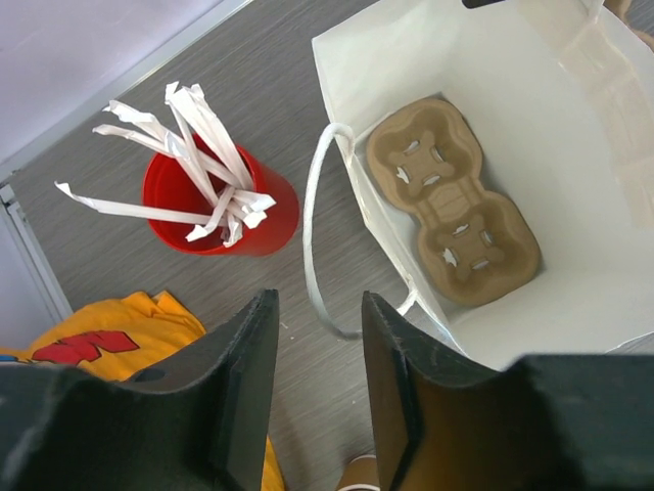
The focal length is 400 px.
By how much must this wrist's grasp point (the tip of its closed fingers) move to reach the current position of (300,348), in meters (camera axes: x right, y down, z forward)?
(-0.029, 0.101, 0.327)

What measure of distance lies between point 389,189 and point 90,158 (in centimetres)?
40.6

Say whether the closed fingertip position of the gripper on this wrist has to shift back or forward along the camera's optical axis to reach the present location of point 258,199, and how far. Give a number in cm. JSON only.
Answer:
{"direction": "forward", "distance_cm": 12.4}

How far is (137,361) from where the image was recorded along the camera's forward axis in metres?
0.384

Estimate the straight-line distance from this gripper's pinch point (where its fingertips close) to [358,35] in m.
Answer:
0.171

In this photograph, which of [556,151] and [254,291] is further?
[254,291]

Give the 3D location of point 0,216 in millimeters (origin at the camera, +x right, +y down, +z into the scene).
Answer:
(-475, -45, 576)

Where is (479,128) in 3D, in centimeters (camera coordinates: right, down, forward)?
(14.2, -11.2, 37.4)

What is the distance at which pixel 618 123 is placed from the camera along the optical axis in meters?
0.207

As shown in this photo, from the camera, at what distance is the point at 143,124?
305 mm

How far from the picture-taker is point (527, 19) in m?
0.220

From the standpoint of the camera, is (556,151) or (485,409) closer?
(485,409)

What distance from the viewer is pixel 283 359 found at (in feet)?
1.574

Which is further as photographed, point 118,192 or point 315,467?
point 118,192

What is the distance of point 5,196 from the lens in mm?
569

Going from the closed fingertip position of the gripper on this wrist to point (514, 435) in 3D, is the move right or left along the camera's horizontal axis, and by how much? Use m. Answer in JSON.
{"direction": "right", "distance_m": 0.021}

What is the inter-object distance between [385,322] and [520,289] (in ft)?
1.074

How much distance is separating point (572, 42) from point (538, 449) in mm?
235

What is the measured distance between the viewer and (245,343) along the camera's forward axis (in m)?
0.091

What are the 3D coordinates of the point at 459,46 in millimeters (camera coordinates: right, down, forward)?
(100, -153, 303)

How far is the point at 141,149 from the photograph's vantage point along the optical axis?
520 mm

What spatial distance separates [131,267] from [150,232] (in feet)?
0.172

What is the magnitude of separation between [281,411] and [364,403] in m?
0.100

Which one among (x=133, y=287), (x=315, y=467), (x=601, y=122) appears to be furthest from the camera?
(x=133, y=287)

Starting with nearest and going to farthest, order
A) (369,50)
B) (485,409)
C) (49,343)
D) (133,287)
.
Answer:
(485,409)
(369,50)
(49,343)
(133,287)

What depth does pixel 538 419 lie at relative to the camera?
0.034 m

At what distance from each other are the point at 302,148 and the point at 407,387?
44.1cm
